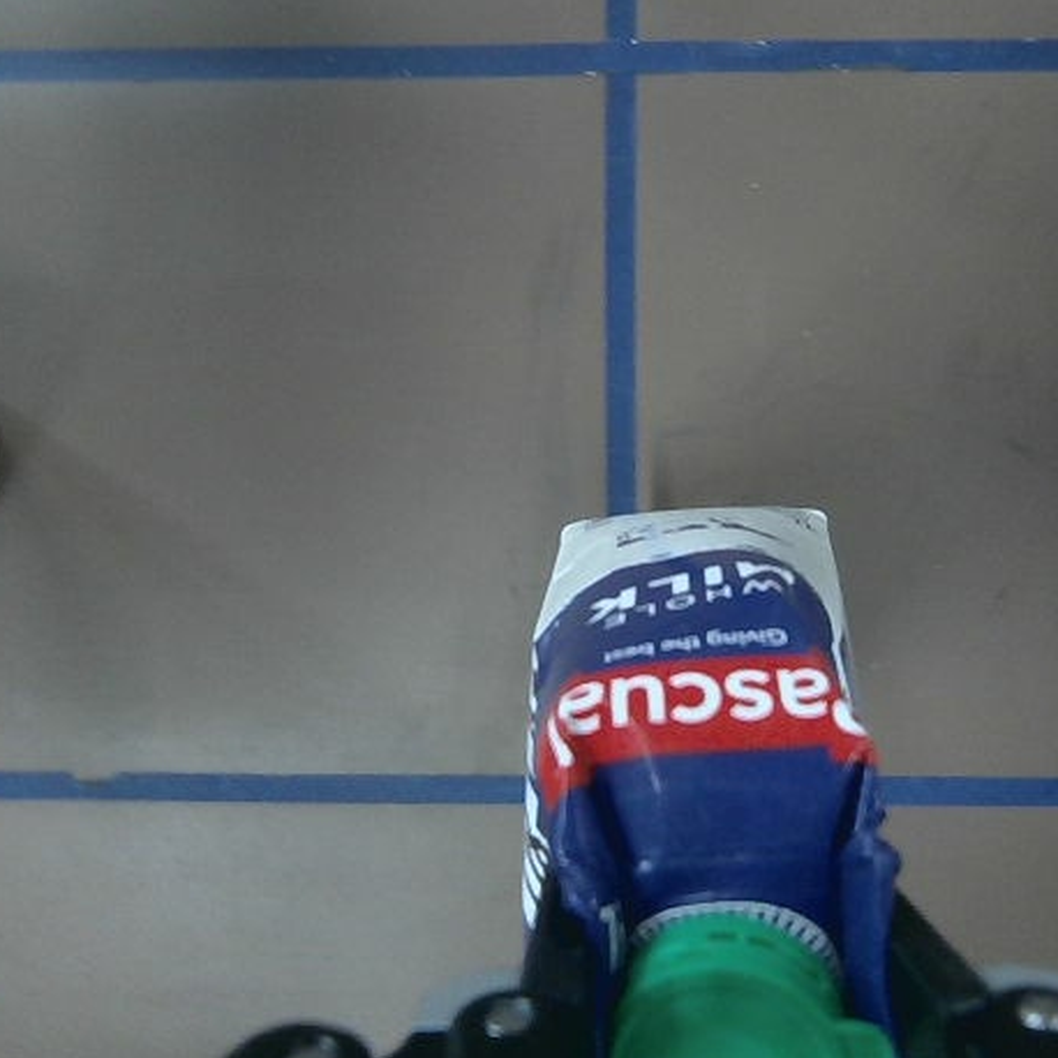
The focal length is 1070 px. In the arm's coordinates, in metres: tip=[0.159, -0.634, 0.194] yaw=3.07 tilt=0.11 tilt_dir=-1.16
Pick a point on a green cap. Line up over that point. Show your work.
Green cap: pixel (726, 994)
Spot straight below the gripper: (717, 921)
Gap right in the image ≈ 0.001 m
Gap up in the image ≈ 0.004 m
Image right, in the arm's axes = (cos(yaw), sin(yaw)) = (cos(3.07), sin(3.07)) = (-0.997, 0.072)
Image up, in the arm's axes = (-sin(yaw), cos(yaw)) = (-0.072, -0.997)
Move = gap right × image right + gap up × image up = 0.001 × (-0.997, 0.072) + 0.004 × (-0.072, -0.997) = (-0.001, -0.004) m
New position = tip + move = (0.159, -0.634) + (-0.001, -0.004) = (0.158, -0.638) m
Length of the move = √((-0.001)² + (-0.004)²) = 0.004 m
Already lined up (within 0.02 m)? 0.004 < 0.02, so yes
